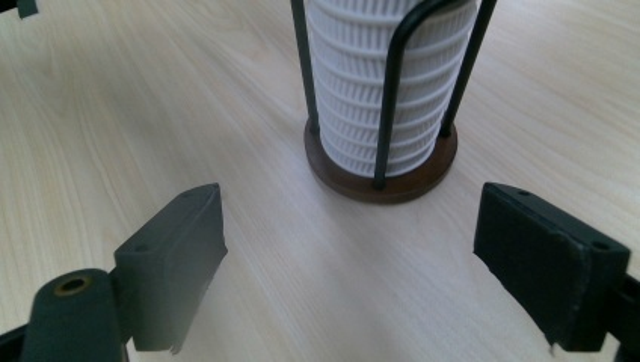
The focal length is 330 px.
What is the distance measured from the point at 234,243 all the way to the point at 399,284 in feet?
0.339

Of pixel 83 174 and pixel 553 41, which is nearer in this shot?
pixel 83 174

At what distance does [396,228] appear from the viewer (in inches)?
8.07

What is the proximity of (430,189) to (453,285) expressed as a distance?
0.062 meters

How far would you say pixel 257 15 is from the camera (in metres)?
0.351

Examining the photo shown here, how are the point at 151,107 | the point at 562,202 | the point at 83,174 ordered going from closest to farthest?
the point at 562,202 < the point at 83,174 < the point at 151,107

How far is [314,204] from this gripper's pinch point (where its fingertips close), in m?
0.108

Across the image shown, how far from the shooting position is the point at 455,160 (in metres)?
0.229

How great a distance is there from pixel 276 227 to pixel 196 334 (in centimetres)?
7.6

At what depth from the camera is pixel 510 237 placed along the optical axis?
82 millimetres

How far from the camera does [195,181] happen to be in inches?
9.32

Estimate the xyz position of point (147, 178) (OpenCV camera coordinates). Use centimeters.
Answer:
(-12.7, -0.2, 24.2)

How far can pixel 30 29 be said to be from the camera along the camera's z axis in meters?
0.376

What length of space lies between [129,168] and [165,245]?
0.714 ft

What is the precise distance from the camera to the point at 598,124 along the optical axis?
0.235 meters

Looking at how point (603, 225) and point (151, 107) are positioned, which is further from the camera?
point (151, 107)

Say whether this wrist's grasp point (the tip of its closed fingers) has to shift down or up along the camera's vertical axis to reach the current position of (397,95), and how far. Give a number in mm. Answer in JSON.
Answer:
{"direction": "up", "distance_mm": 49}

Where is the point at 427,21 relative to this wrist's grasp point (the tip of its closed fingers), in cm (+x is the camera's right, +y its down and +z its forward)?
(3.3, -7.0, 1.4)

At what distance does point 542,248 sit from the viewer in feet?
0.238

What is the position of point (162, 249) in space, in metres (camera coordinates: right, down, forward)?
(-0.030, 0.013, 0.064)

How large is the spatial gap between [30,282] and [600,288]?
0.279 meters

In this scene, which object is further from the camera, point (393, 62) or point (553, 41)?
point (553, 41)

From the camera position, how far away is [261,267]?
0.651 feet

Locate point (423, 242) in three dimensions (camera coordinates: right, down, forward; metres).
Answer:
(0.064, 0.037, 0.199)

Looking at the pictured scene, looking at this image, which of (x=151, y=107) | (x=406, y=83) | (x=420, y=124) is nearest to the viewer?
(x=406, y=83)

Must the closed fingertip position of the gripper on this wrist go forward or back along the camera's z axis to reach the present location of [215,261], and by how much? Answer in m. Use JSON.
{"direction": "back", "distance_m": 0.026}

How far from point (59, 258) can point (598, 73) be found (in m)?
0.420
